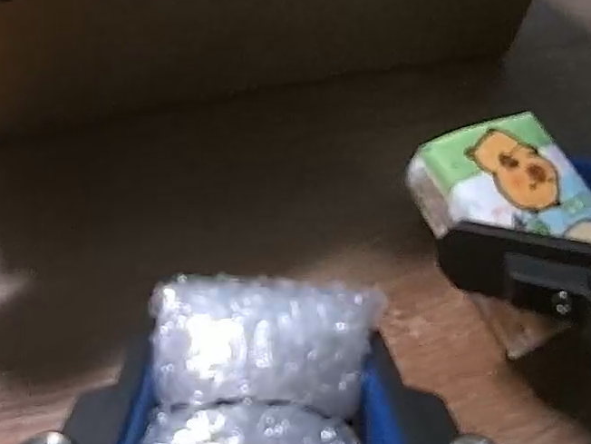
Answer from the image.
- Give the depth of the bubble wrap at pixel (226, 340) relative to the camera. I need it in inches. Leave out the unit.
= 3.9
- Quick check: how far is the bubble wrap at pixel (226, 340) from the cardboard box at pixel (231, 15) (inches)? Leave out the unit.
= 4.4
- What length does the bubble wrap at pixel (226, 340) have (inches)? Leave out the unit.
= 1.6
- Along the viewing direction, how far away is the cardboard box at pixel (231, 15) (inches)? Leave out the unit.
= 6.8
